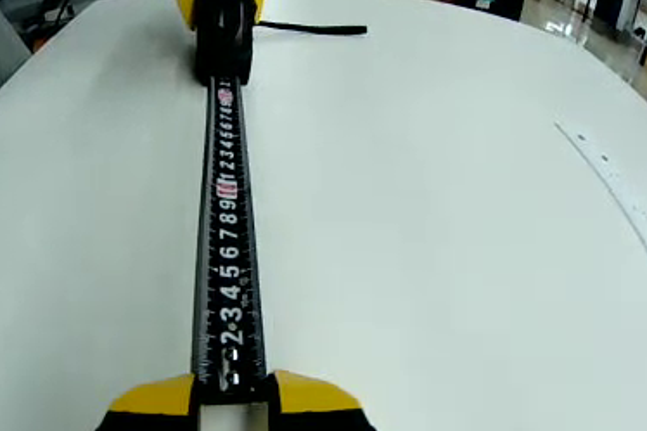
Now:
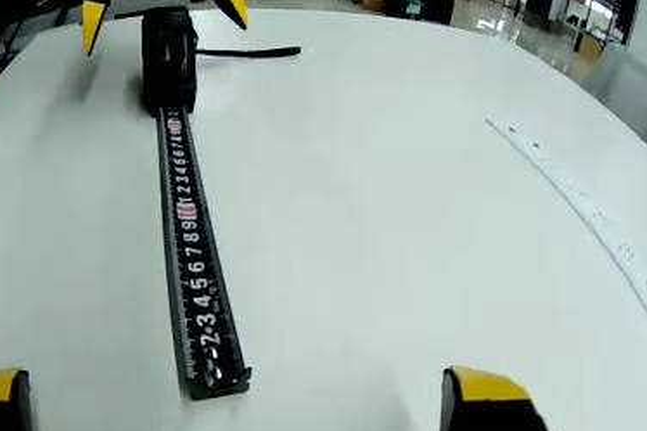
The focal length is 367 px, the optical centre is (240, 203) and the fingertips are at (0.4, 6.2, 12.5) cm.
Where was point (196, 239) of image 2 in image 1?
[233, 221]
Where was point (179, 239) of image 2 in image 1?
[214, 219]
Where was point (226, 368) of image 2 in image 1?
[244, 373]
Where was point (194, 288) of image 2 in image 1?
[223, 276]
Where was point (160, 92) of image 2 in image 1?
[212, 60]
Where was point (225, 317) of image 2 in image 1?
[253, 314]
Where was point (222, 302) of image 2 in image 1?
[252, 295]
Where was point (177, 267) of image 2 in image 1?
[207, 250]
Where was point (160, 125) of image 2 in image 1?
[210, 95]
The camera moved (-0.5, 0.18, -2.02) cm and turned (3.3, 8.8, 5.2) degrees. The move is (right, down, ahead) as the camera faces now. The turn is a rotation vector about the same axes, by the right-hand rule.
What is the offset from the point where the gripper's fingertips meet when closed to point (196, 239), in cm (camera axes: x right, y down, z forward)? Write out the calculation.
Same point in image 1: (233, 221)
Lens distortion: small
Without the rotation = (233, 221) rotated by (-3.3, -8.8, -5.2) degrees = (179, 246)
Disparity in x = 179 - 196 = -17 px
Pixels from centre = 179 - 240 = -61 px
Depth = (focal length × move right - pixels from centre × move ahead) / disparity = (367 × (-0.5) - (-61) × (-2.02)) / (-17) = (-183.5 - 123.22) / (-17) = -306.72 / (-17) = 18.0 cm
Right of the camera = (x - centre x) × depth / focal length = (196 - 240) × 18.0 / 367 = -2.2 cm
Down from the camera = (y - centre y) × depth / focal length = (239 - 203) × 18.0 / 367 = 1.8 cm
From the fingertips = (right, down, depth) - fingertips = (-2.2, 1.8, 18.0) - (0.4, 6.2, 12.5) = (-2.6, -4.4, 5.5) cm
Between the fingers? no
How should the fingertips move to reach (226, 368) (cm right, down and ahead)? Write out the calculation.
Same point in image 1: (244, 373)
Lens distortion: significant, but it mostly cancels in the depth
Without the rotation = (244, 373) rotated by (-3.3, -8.8, -5.2) degrees = (204, 402)
Disparity in y = 402 - 368 = 34 px
Pixels from centre = 402 - 203 = 199 px
Depth = (focal length × move down - pixels from centre × move ahead) / disparity = (367 × 0.18 - 199 × (-2.02)) / 34 = (66.06 - (-401.98)) / 34 = 468.04 / 34 = 13.8 cm
Right of the camera ≈ -0.6 cm
Down from the camera ≈ 6.7 cm
From the fingertips = (right, down, depth) - fingertips = (-0.6, 6.7, 13.8) - (0.4, 6.2, 12.5) = (-1.0, 0.5, 1.3) cm
Between the fingers? maybe
